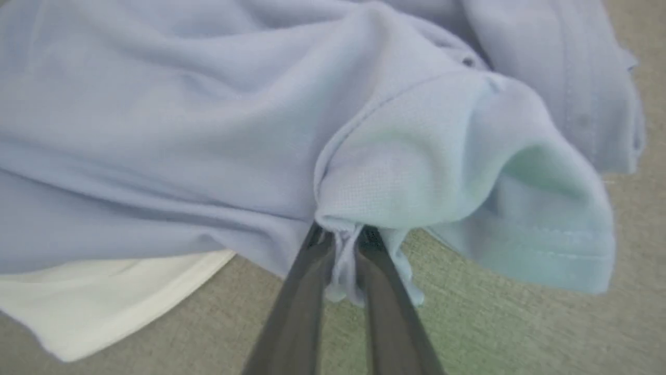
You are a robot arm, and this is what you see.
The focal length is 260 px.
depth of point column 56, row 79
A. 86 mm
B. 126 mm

B. 126 mm

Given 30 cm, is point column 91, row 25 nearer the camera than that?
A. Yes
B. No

A. Yes

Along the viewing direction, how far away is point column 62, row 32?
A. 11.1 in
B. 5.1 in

B. 5.1 in

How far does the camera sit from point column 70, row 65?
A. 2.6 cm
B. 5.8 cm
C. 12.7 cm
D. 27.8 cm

C. 12.7 cm

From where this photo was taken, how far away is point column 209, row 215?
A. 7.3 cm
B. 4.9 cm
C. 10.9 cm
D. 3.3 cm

C. 10.9 cm

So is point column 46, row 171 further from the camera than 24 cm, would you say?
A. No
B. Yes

A. No

